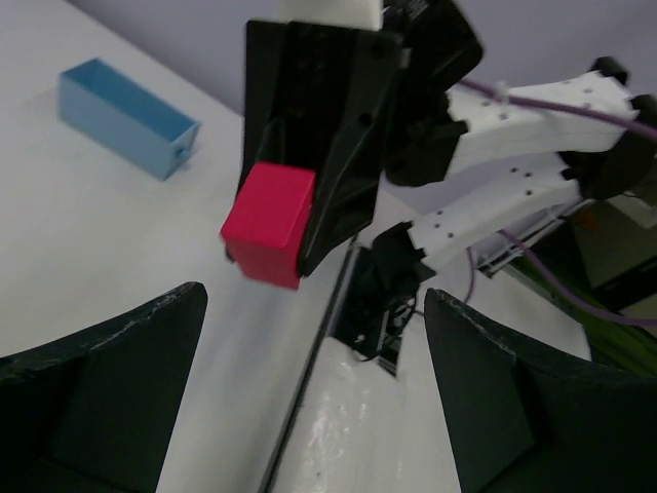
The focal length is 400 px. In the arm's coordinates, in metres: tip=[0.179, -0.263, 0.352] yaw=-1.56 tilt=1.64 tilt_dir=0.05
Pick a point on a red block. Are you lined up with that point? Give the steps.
Red block: pixel (263, 228)
Where the gripper would land if lowered vertically: (151, 491)
Offset right in the picture ≈ -0.021 m (as if seen from straight overhead; perspective puts the point's pixel right of the landing spot)
Offset up in the picture ≈ 0.031 m
Picture right, in the arm's axes = (cos(yaw), sin(yaw)) = (cos(-1.56), sin(-1.56)) = (0.011, -1.000)
Picture up, in the arm's axes = (-sin(yaw), cos(yaw)) = (1.000, 0.011)
Move = offset right * picture right + offset up * picture up = -0.021 * (0.011, -1.000) + 0.031 * (1.000, 0.011) = (0.031, 0.021) m
Goal = tip + move = (0.179, -0.263) + (0.031, 0.021) = (0.210, -0.242) m
Length of the move = sqrt(0.031^2 + 0.021^2) = 0.037 m
Lined up (within 0.02 m)? 0.037 >= 0.02, so no
